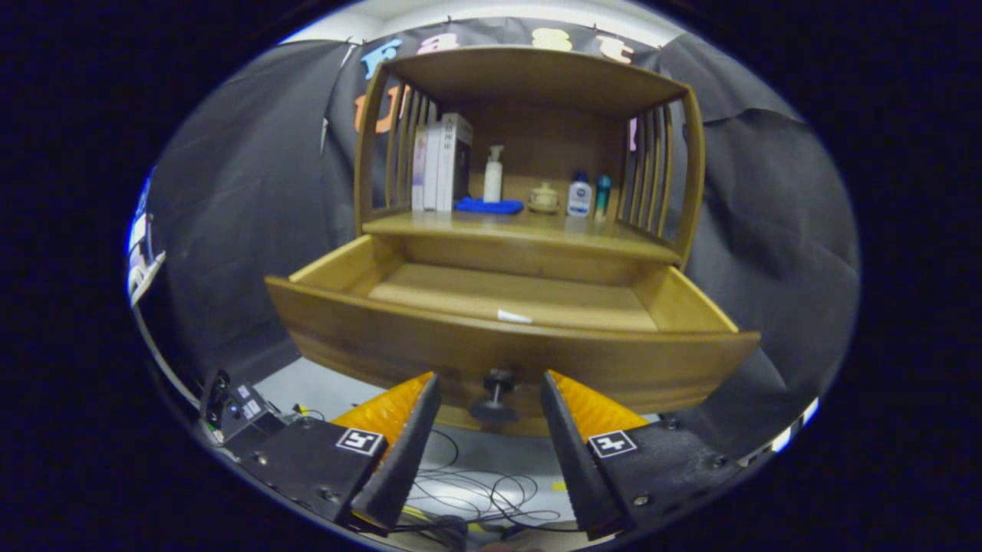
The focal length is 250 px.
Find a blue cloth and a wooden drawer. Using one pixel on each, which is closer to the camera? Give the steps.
Blue cloth: at (506, 208), depth ~ 52.6 cm
Wooden drawer: at (390, 305), depth ~ 14.7 cm
Compare the depths: 14.7 < 52.6
Answer: wooden drawer
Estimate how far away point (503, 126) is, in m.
0.545
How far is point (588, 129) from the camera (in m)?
0.516
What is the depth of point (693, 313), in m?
0.236
